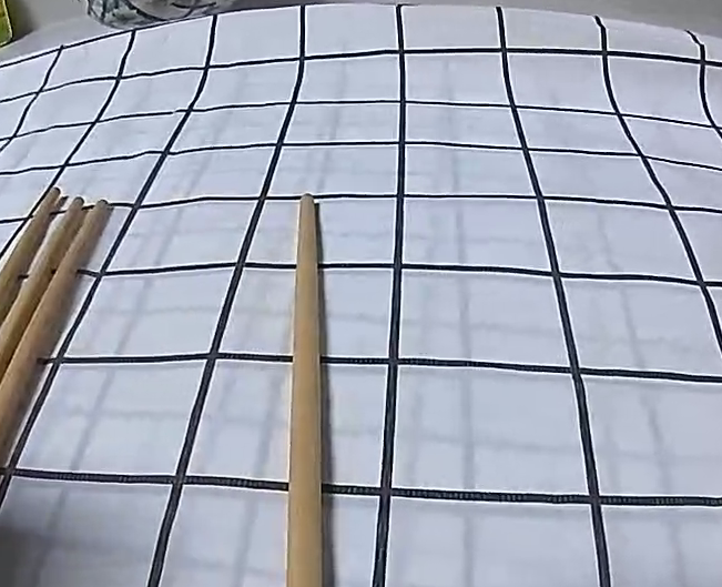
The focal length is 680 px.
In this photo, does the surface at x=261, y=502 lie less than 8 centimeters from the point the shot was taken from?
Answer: No.
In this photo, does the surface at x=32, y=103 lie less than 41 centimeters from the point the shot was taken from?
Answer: Yes.
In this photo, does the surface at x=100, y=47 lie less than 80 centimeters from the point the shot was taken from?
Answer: Yes.
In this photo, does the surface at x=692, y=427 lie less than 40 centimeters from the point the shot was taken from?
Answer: Yes.
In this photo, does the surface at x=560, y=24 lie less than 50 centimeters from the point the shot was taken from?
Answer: Yes.
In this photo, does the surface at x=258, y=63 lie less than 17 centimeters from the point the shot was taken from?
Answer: No.
